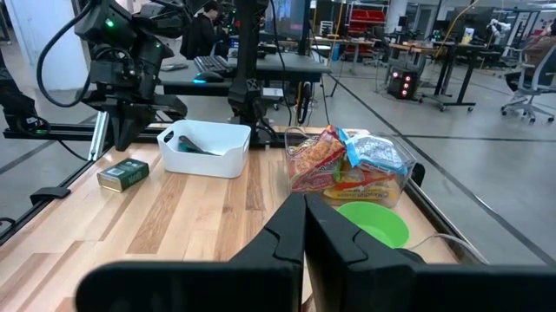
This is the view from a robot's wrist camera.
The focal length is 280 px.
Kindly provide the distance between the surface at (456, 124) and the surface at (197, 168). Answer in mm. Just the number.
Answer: 4240
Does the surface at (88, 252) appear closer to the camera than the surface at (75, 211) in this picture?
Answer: yes
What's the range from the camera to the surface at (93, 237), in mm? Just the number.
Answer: 450
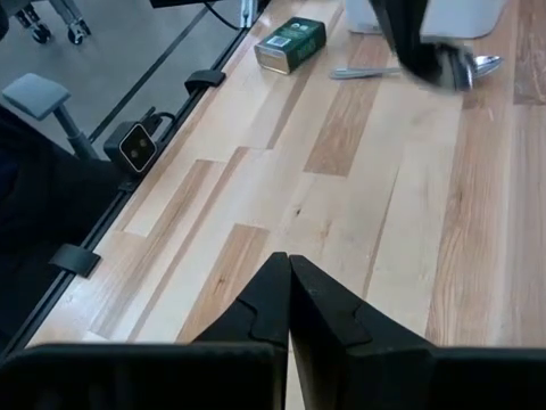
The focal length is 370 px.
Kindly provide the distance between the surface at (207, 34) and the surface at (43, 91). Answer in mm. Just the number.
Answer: 2130
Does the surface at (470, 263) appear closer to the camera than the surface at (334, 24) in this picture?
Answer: yes
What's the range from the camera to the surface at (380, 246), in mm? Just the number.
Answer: 305
